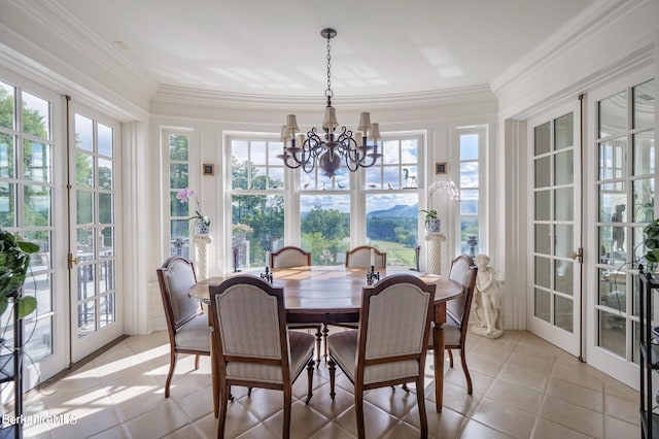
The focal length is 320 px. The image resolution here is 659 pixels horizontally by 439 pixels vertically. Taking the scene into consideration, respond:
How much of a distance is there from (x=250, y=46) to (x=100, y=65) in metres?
1.30

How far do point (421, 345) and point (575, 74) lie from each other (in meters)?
2.40

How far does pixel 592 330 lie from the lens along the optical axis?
2.65 m

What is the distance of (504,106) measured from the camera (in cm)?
339

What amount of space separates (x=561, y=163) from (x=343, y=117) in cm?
225

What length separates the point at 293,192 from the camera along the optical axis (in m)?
3.95

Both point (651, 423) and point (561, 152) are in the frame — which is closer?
point (651, 423)

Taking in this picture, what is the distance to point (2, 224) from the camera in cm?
212

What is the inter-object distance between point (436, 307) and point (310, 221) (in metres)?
2.20

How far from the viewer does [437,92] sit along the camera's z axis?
11.6 ft

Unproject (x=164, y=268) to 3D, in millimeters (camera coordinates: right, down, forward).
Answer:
(-1145, 339, 2244)

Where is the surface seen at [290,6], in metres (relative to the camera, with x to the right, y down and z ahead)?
(-0.25, -1.39, 2.12)

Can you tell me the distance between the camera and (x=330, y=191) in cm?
396

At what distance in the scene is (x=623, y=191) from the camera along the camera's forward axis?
7.86ft

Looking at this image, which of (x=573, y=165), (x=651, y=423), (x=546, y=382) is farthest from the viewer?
(x=573, y=165)

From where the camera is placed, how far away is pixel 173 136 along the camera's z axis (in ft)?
12.0

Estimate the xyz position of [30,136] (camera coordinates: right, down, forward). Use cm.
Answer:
(-216, -60, 234)

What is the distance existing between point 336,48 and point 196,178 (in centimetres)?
209

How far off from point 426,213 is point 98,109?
3.46m

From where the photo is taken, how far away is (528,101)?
9.98ft

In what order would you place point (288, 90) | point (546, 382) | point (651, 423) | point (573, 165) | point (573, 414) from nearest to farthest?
1. point (651, 423)
2. point (573, 414)
3. point (546, 382)
4. point (573, 165)
5. point (288, 90)

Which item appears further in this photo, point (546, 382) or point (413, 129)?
point (413, 129)

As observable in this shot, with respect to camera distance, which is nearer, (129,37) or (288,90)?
(129,37)
